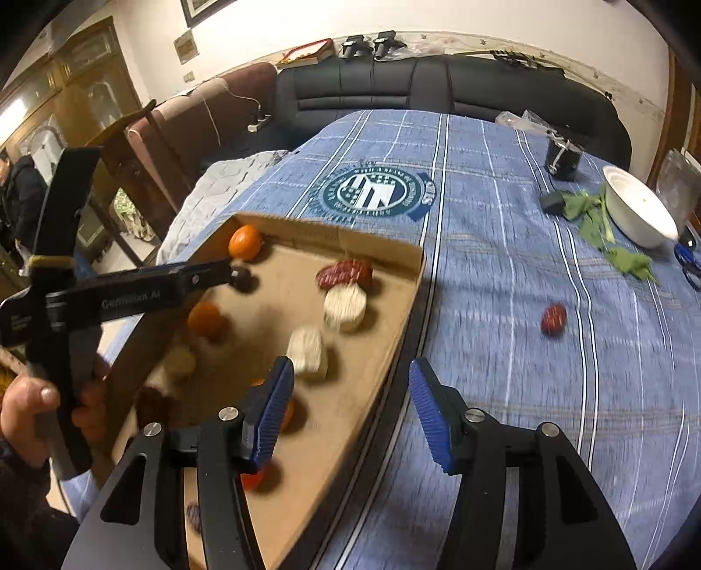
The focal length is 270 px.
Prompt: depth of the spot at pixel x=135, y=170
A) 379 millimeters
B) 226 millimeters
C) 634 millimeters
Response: C)

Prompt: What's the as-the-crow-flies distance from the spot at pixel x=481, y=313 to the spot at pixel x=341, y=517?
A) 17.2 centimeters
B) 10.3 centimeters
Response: A)

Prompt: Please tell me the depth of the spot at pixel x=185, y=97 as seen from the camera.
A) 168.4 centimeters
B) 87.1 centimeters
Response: B)

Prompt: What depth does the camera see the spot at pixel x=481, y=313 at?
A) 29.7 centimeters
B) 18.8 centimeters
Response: B)

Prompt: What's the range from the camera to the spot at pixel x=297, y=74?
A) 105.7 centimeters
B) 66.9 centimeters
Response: A)

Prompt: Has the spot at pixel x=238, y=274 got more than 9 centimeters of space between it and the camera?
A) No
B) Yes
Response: B)

